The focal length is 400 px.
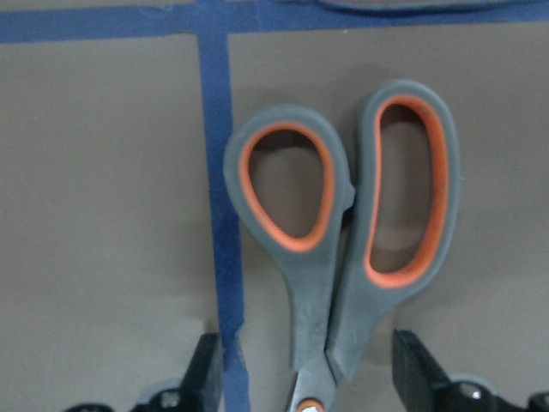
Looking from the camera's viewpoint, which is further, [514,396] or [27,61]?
[514,396]

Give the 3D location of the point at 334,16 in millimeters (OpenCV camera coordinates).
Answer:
(20, -63, 131)

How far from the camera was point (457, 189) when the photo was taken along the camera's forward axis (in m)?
0.14

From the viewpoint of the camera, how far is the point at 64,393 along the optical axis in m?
0.15

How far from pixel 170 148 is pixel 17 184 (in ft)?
0.18

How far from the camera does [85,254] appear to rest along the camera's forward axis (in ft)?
0.47

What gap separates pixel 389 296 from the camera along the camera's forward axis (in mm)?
136

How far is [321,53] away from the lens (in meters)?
0.13

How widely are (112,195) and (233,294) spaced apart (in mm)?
56

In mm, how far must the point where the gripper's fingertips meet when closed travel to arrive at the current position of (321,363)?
16

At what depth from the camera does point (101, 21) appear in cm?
13.0

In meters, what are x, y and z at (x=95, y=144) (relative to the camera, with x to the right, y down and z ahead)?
(-0.061, -0.021, 0.136)

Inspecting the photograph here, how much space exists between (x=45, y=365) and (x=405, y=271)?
0.14 meters

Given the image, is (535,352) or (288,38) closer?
(288,38)

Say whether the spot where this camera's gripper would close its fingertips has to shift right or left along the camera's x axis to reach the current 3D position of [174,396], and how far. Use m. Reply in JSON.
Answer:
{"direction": "left", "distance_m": 0.040}

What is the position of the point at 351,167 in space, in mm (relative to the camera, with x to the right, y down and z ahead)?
(26, -14, 139)

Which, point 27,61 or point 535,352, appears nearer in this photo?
point 27,61

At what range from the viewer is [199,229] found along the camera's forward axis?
0.465 feet

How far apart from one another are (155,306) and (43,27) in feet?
0.33

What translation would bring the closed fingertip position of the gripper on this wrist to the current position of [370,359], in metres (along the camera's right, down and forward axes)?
(0.024, 0.000, -0.009)

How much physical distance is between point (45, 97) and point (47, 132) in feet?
0.04

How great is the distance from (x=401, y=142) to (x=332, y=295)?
59mm

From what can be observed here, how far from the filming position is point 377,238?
144 mm

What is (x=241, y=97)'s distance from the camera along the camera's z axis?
13.5 cm
